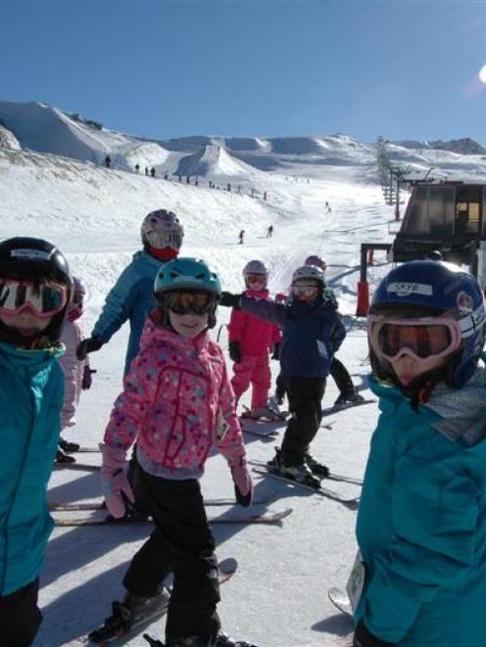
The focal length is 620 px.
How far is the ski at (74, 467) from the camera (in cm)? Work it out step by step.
Opposite edges: (54, 465), (100, 468)
True span ≈ 37.1 cm
Apparent span = √((100 - 54)² + (468 - 465)²) = 46 px
Depth = focal length × true span / apparent span = 620 × 37.1 / 46 = 500.0 cm
